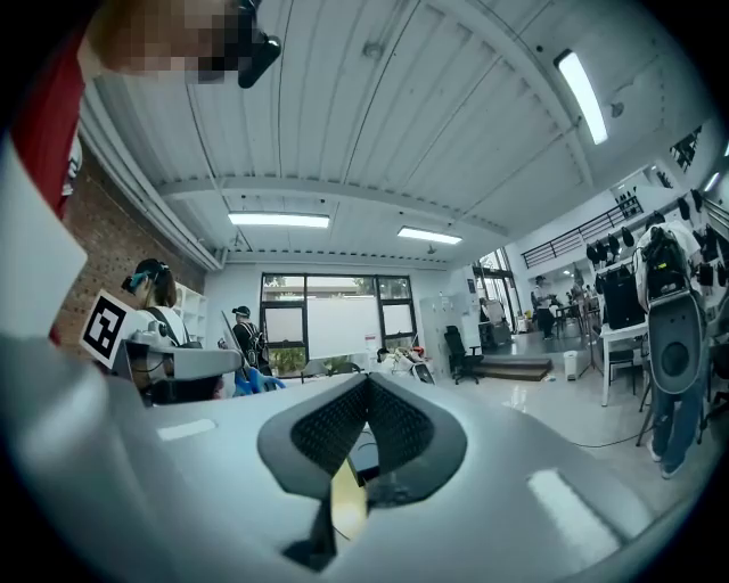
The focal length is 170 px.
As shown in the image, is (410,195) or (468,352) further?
(468,352)

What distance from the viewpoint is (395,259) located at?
392.2 cm

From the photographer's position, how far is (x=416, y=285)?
4.166 meters

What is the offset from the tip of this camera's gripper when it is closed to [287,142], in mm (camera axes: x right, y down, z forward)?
(-717, -1367, 1077)

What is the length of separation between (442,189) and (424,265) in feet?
7.741

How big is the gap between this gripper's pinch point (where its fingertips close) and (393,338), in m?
3.889

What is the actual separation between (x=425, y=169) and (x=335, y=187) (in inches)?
40.43

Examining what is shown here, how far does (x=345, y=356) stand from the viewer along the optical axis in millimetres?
3411

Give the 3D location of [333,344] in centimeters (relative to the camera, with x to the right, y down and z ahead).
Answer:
(-71.6, 116.8, 340.8)

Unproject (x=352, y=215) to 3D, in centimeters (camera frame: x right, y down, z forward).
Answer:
(-22.0, -105.1, 236.1)

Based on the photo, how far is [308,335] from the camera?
3294 mm

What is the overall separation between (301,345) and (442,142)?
383.0cm

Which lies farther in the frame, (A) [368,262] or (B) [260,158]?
(A) [368,262]

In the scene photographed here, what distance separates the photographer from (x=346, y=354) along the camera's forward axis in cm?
343.8

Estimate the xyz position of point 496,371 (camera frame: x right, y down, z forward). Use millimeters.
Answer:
(2329, 1521, 2495)

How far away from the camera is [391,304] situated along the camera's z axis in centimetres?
396.6

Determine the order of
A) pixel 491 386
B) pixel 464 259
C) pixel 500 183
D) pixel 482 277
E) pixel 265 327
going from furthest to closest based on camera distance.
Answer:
pixel 482 277, pixel 464 259, pixel 265 327, pixel 491 386, pixel 500 183

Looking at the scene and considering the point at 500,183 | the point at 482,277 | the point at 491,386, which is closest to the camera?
the point at 500,183

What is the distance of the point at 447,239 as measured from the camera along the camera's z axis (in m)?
2.507

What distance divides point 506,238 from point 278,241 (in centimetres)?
440.5

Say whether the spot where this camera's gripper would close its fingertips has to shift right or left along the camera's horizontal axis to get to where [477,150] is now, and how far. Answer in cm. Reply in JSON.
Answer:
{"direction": "right", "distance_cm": 116.5}

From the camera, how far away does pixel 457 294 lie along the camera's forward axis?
3.754m

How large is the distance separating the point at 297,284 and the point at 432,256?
319.0 centimetres

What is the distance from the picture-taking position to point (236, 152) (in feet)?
3.641

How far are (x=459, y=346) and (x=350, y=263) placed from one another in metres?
2.805

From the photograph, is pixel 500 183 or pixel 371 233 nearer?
pixel 500 183

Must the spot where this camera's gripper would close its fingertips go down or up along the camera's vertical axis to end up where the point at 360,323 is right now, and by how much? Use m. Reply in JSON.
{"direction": "down", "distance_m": 0.729}
